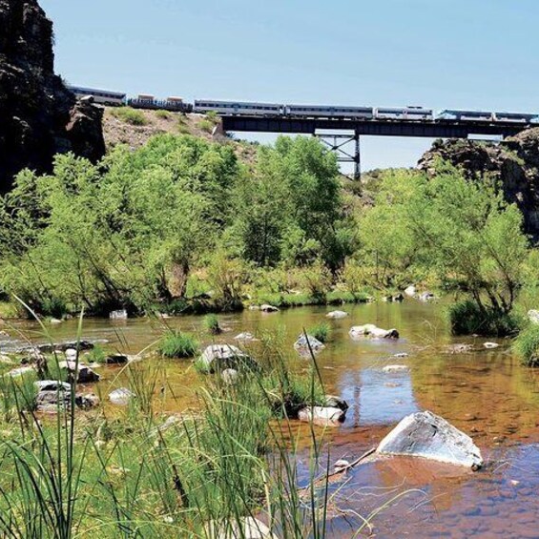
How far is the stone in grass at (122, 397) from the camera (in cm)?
896.9
